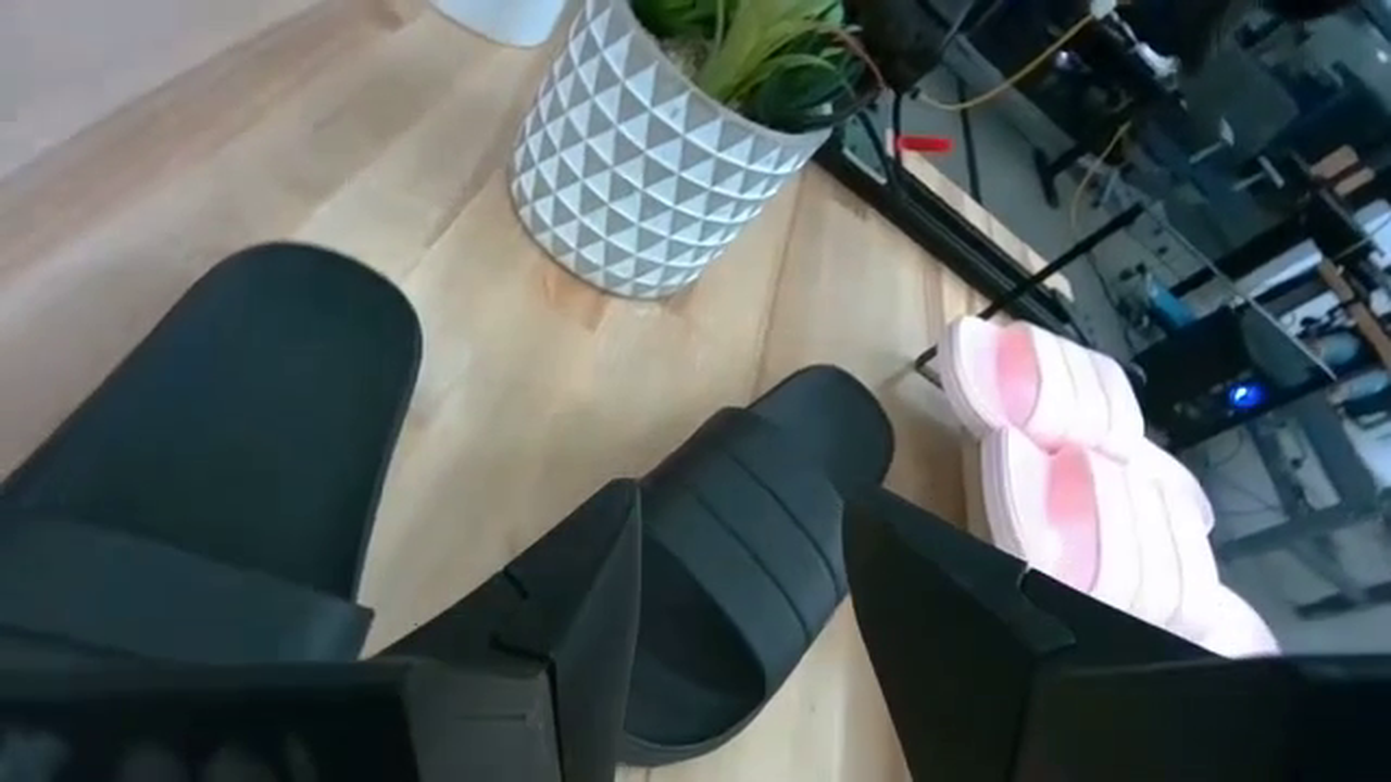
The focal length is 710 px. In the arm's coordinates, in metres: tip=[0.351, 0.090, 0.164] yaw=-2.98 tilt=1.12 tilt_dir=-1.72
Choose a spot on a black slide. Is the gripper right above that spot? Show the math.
Black slide: at (214, 459)
Spot straight below the gripper: (429, 737)
Error right in the image ≈ -0.088 m
Error up in the image ≈ 0.060 m
Image right, in the arm's axes = (cos(yaw), sin(yaw)) = (cos(-2.98), sin(-2.98)) = (-0.987, -0.161)
Image up, in the arm's axes = (-sin(yaw), cos(yaw)) = (0.161, -0.987)
Move = error right × image right + error up × image up = -0.088 × (-0.987, -0.161) + 0.060 × (0.161, -0.987) = (0.097, -0.045) m
Goal = tip + move = (0.351, 0.090) + (0.097, -0.045) = (0.448, 0.045) m
Length of the move = √(0.097² + (-0.045)²) = 0.107 m
Lined up (within 0.02 m)? 0.107 ≥ 0.02, so no
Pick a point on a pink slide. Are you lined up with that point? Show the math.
Pink slide: at (1098, 511)
Spot straight below the gripper: (429, 737)
Error right in the image ≈ 0.296 m
Error up in the image ≈ 0.128 m
Image right, in the arm's axes = (cos(yaw), sin(yaw)) = (cos(-2.98), sin(-2.98)) = (-0.987, -0.161)
Image up, in the arm's axes = (-sin(yaw), cos(yaw)) = (0.161, -0.987)
Move = error right × image right + error up × image up = 0.296 × (-0.987, -0.161) + 0.128 × (0.161, -0.987) = (-0.272, -0.174) m
Goal = tip + move = (0.351, 0.090) + (-0.272, -0.174) = (0.079, -0.084) m
Length of the move = √((-0.272)² + (-0.174)²) = 0.323 m
Lined up (within 0.02 m)? 0.323 ≥ 0.02, so no
